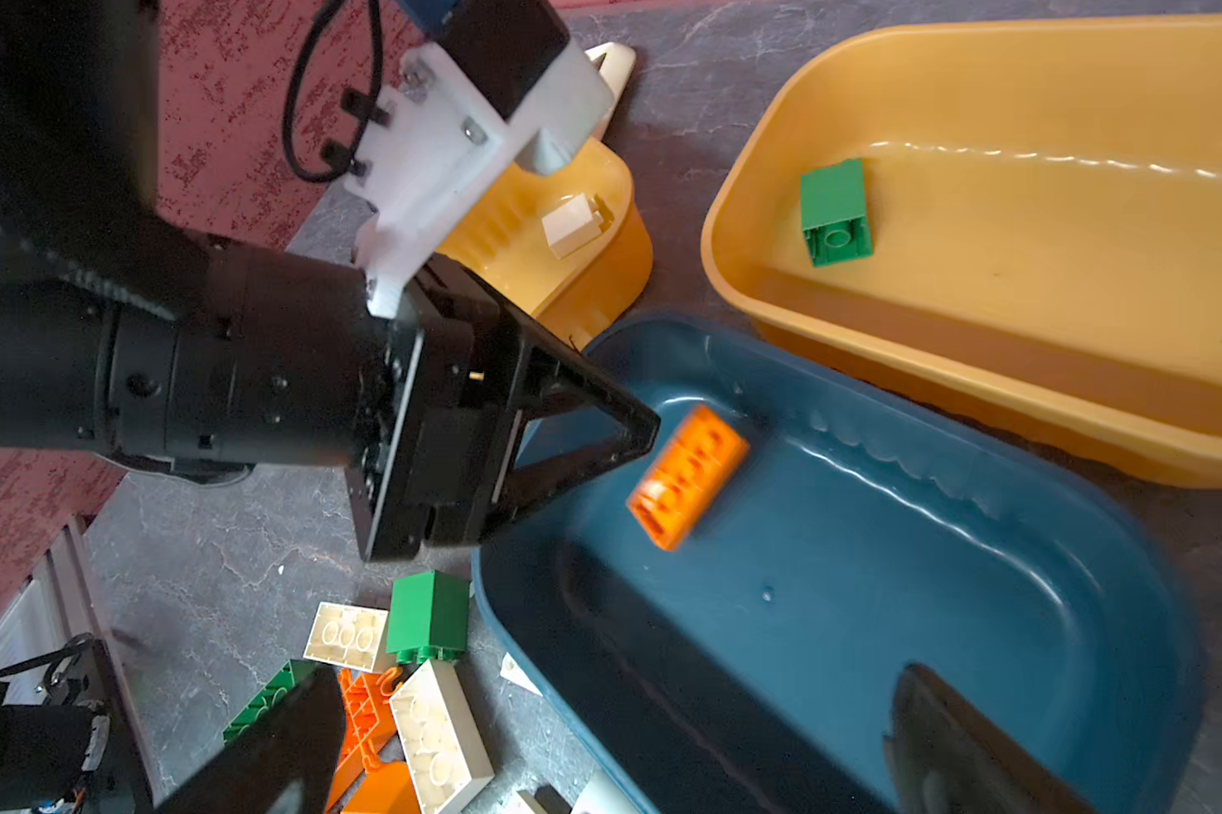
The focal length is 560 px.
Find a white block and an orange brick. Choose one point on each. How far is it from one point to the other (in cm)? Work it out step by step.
White block: at (447, 760), depth ≈ 28.0 cm
Orange brick: at (701, 456), depth ≈ 27.7 cm
Gap across the image ≈ 19.2 cm
Depth gap = 28.0 - 27.7 = 0.3 cm
Total distance = √(gap across the image² + depth gap²) = √(19.2² + 0.3²) = 19.2 cm
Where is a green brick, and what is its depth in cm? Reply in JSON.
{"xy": [834, 207], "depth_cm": 29.2}
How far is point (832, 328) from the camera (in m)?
0.232
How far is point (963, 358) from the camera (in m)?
0.262
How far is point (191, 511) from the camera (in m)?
0.531
